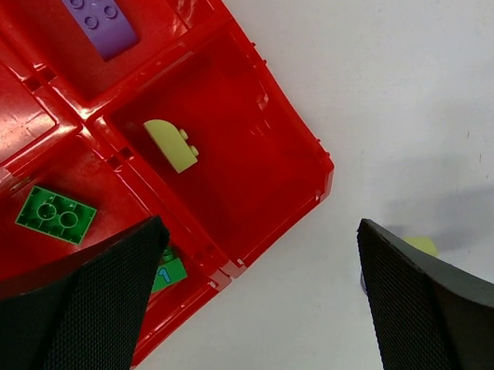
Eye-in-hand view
(1) The yellow-green brick near (x=172, y=144) is the target. Which way does the purple brick near (x=96, y=12) have to move in the image to reach it, right or left?
Solution: right
(2) Are the jaws located left of the green brick near (x=56, y=215) in this frame? (yes/no)
Solution: no
(3) Would the red tray near (x=284, y=206) be too far away for the gripper fingertips to reach if they can move at most 34 cm in a straight line? (yes/no)
Solution: no
(4) If someone slid the purple brick near (x=96, y=12) over to the red tray near (x=284, y=206), would it travel up or down in the frame?
Solution: down
(5) The yellow-green brick near (x=172, y=144) remains still. In the picture, must the purple brick near (x=96, y=12) travel down or up to get to it?
Solution: down
